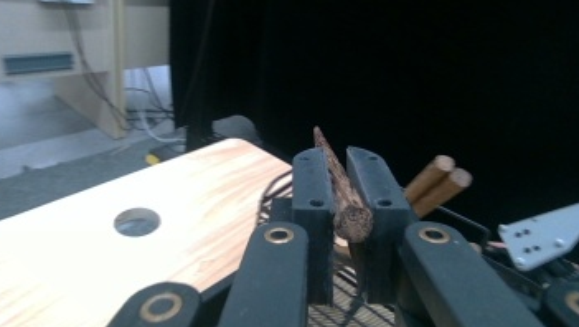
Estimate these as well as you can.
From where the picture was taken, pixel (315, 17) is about 1332 mm away.
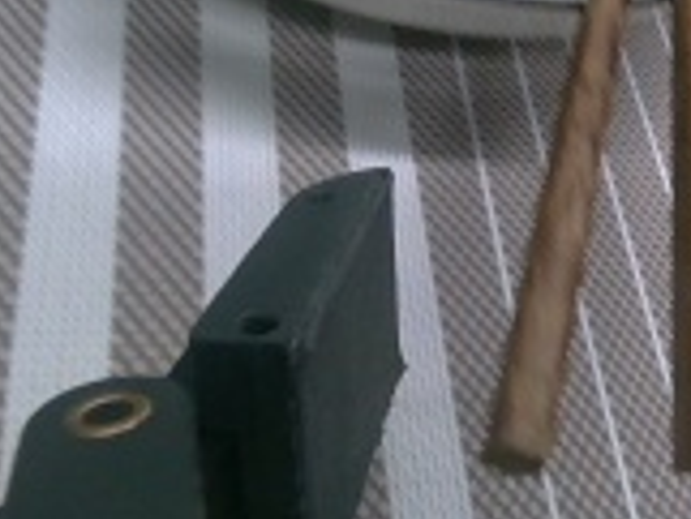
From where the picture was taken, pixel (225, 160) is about 148 mm away.
